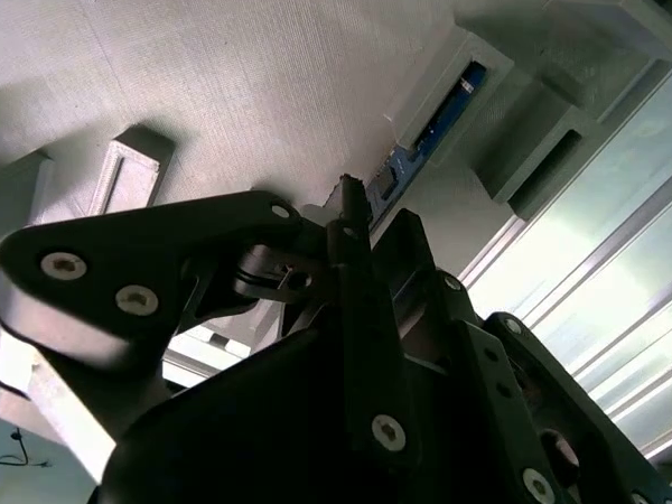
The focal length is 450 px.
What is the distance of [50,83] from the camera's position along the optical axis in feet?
0.489

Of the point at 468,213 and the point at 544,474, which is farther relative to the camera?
the point at 468,213

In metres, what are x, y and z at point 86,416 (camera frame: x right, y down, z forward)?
(-0.036, 0.024, 0.064)

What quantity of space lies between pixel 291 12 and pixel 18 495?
2.105 m

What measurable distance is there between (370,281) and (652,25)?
8.6 cm

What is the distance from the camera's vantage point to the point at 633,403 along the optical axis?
0.226 m

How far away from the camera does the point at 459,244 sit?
175mm

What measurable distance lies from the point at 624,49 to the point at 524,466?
131 millimetres

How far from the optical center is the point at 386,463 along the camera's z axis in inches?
2.44

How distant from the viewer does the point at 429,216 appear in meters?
0.169

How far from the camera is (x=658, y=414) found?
229 millimetres

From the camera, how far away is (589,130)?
12.4 centimetres

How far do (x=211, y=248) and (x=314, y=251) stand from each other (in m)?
0.031

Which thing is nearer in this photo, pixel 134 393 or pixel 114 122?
pixel 134 393

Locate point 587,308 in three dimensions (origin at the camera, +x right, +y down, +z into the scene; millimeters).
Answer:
(112, 25, 195)

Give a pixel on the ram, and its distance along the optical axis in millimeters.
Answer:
(439, 123), 127 millimeters

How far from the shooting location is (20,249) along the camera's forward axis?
0.235ft

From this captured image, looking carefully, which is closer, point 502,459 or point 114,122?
point 502,459
